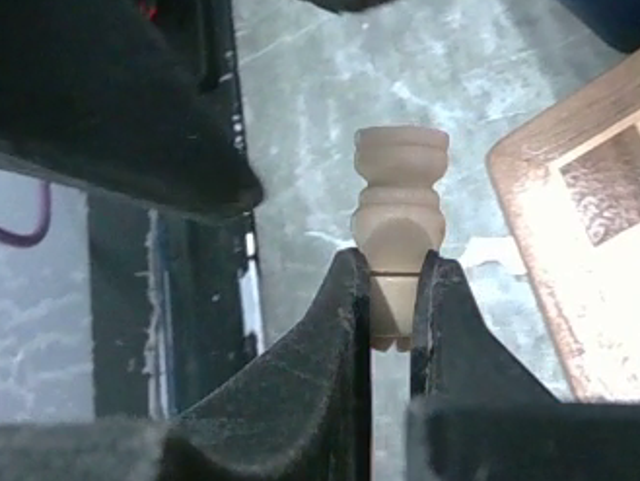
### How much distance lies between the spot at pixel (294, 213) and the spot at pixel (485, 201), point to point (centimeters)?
The vector from the spot at pixel (294, 213) to the spot at pixel (485, 201) has a length of 10.2 centimeters.

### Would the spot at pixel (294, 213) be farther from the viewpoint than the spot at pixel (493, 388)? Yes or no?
Yes.

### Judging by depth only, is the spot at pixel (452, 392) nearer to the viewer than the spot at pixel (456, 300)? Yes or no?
Yes.

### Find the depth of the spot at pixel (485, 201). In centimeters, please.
The distance from the camera to the spot at pixel (485, 201) is 32.6 centimeters.

